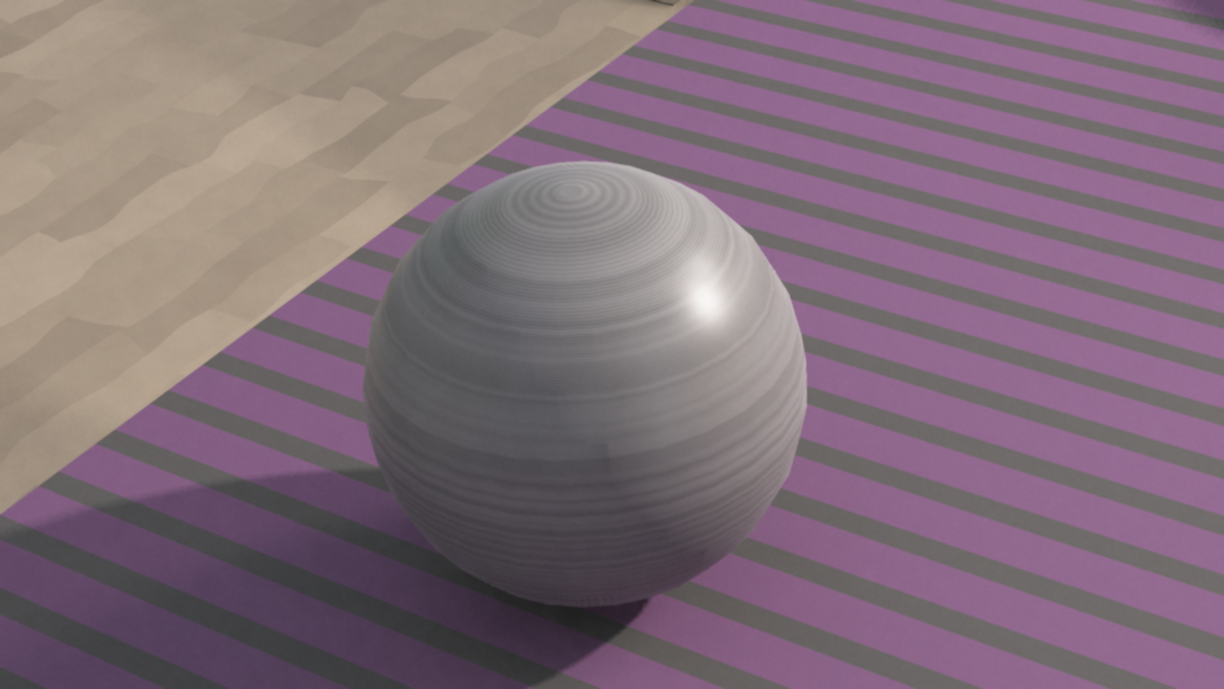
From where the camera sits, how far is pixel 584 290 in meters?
0.33

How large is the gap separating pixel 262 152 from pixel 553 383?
1647 millimetres

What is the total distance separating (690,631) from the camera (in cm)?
36.6

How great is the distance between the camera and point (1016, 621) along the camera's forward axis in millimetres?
363

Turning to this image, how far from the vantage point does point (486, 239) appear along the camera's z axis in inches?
13.44

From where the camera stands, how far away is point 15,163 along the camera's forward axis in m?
1.96

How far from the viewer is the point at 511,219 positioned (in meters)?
0.34

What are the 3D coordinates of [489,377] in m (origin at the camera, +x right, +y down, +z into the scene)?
(-0.017, 0.005, 0.333)

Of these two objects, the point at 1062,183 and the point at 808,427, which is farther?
the point at 1062,183

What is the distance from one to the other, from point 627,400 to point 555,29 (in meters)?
1.80

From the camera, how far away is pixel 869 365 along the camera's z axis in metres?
0.42

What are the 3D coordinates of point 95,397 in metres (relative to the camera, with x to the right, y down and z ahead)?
(-0.357, 0.037, 1.663)

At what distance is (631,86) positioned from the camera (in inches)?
20.31

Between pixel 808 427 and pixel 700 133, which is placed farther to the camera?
pixel 700 133

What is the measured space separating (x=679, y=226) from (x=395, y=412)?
4.9cm

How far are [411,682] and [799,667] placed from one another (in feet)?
0.19

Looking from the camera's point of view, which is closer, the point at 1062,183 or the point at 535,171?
the point at 535,171
